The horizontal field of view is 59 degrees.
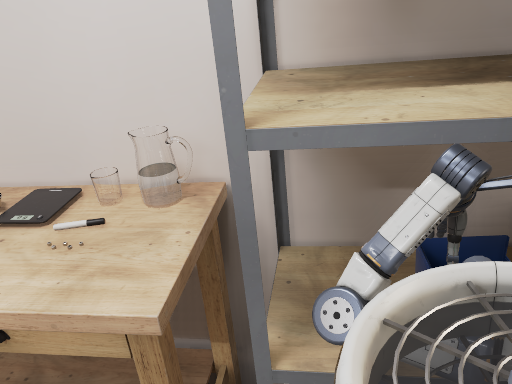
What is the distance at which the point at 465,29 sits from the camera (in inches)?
44.28

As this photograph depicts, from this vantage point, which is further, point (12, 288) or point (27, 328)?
point (12, 288)

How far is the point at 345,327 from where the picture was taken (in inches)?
24.31

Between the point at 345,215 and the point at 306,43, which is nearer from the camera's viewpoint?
the point at 306,43

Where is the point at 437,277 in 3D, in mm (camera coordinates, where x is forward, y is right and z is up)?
(406, 163, -77)

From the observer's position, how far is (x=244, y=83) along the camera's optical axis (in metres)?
1.268

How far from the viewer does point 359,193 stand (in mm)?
1361

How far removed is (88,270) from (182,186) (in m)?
0.452

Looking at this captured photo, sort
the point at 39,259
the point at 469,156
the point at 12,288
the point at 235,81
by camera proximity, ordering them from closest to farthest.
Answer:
the point at 469,156 < the point at 235,81 < the point at 12,288 < the point at 39,259

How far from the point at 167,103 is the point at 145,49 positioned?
0.526 feet

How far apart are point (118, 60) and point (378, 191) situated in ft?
2.787

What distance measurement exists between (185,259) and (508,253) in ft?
3.110

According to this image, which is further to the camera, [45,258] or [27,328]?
[45,258]

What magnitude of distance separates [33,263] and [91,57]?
0.605 metres

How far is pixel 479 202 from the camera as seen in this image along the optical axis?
1.317 m

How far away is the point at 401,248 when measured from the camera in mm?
620

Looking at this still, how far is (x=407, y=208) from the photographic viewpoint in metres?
0.626

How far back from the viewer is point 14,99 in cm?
139.8

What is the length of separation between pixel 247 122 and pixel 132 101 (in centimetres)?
65.8

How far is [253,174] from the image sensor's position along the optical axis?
4.550 feet

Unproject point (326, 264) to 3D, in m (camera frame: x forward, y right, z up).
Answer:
(1.360, 0.212, -0.218)

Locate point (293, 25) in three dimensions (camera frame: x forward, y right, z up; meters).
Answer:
(1.181, 0.098, 0.436)

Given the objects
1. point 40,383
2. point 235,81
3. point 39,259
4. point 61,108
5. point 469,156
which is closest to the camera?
point 469,156
